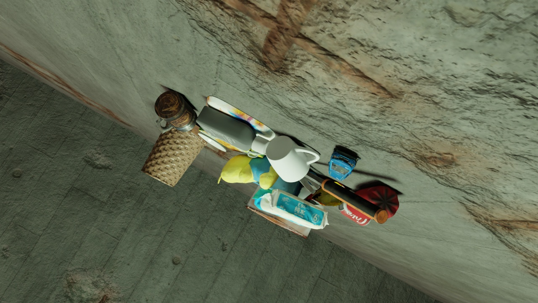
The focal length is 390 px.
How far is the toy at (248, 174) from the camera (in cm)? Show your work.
Opposite edges: (222, 169), (278, 177)
Real size ~ 16.4 cm
Size in pixels = sqrt((278 - 222)**2 + (177 - 169)**2) = 57 px
Distance = focal length * real size / size in pixels = 390 * 16.4 / 57 = 112.2 cm
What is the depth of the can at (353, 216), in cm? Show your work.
Opposite edges: (338, 205), (368, 224)
Real size ~ 10.4 cm
Size in pixels = sqrt((368 - 338)**2 + (224 - 205)**2) = 36 px
Distance = focal length * real size / size in pixels = 390 * 10.4 / 36 = 112.7 cm
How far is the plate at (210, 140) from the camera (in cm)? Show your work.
Opposite edges: (199, 132), (225, 152)
Real size ~ 10.4 cm
Size in pixels = sqrt((225 - 199)**2 + (152 - 132)**2) = 33 px
Distance = focal length * real size / size in pixels = 390 * 10.4 / 33 = 122.9 cm
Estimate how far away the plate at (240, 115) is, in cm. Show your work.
Opposite edges: (207, 97), (274, 137)
Real size ~ 19.5 cm
Size in pixels = sqrt((274 - 207)**2 + (137 - 97)**2) = 78 px
Distance = focal length * real size / size in pixels = 390 * 19.5 / 78 = 97.5 cm
